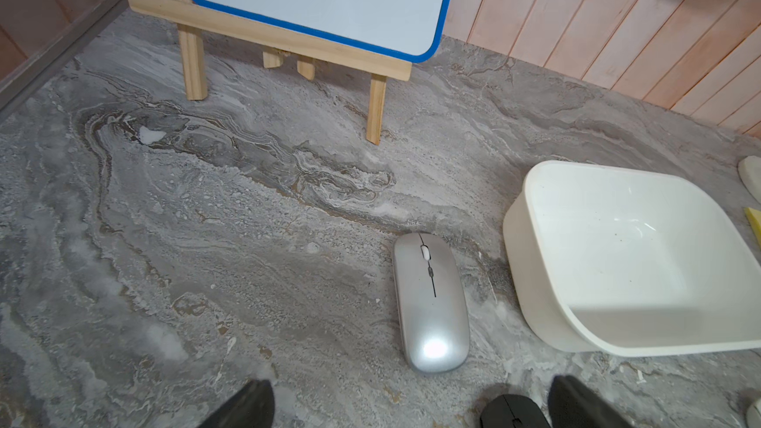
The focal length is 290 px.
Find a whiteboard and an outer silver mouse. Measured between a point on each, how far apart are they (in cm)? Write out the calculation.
Whiteboard: at (371, 1), depth ≈ 23.8 cm
Outer silver mouse: at (429, 287), depth ≈ 23.3 cm
Difference in the image plane ≈ 22.0 cm
Depth difference = 23.8 - 23.3 = 0.5 cm
Distance = √(difference in the image plane² + depth difference²) = √(22.0² + 0.5²) = 22.0 cm
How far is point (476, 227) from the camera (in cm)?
30.2
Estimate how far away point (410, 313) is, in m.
0.222
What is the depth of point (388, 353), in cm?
22.6
